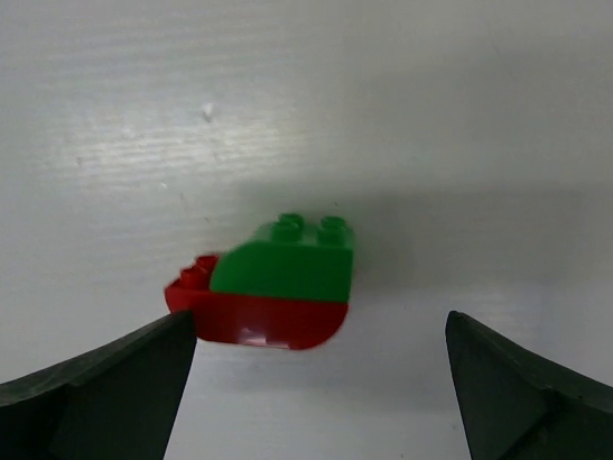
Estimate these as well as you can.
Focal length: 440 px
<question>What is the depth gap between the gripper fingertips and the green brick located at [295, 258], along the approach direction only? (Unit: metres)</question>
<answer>0.013</answer>
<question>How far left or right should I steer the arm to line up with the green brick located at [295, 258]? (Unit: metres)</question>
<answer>left 0.007</answer>
